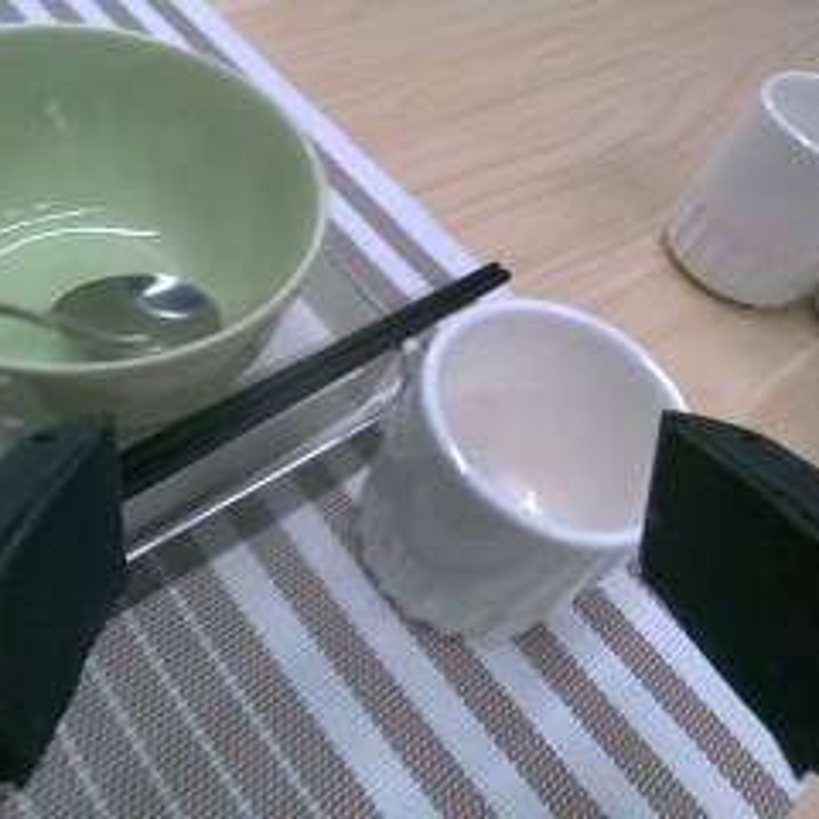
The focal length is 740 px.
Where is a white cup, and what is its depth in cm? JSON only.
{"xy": [516, 462], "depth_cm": 21.9}
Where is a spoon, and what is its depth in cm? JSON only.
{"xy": [138, 308], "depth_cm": 21.1}
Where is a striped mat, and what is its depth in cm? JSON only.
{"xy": [305, 701], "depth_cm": 18.2}
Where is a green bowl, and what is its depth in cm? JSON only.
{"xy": [49, 189], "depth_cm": 22.5}
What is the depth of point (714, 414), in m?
0.263
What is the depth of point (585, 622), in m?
0.207
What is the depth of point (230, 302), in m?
0.227
